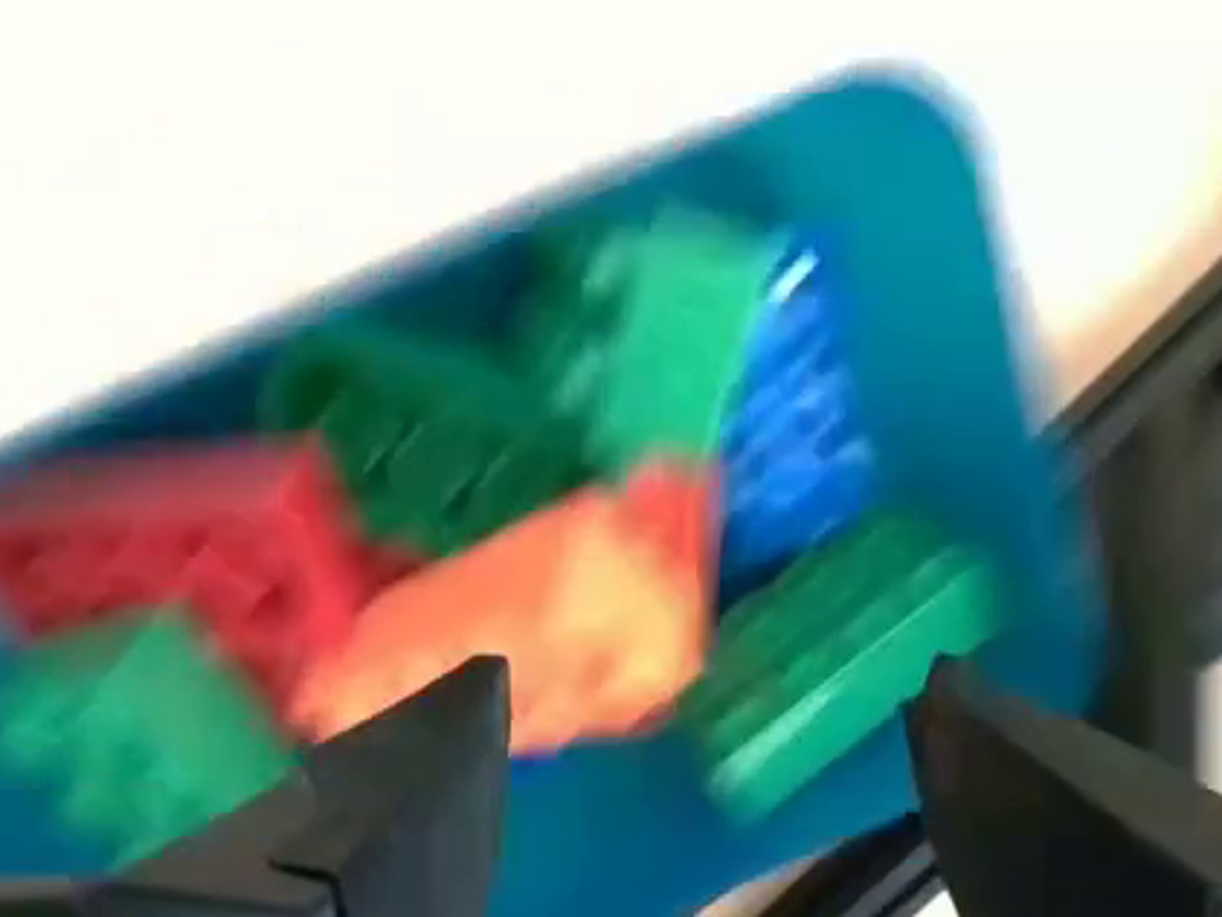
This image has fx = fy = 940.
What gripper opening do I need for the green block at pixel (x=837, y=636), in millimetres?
34 millimetres
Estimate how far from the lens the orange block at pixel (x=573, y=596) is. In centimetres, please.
14.9 centimetres
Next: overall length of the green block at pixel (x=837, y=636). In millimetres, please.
62 millimetres
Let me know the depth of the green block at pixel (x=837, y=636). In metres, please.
0.178 metres
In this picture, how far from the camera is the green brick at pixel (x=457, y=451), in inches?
6.2 inches
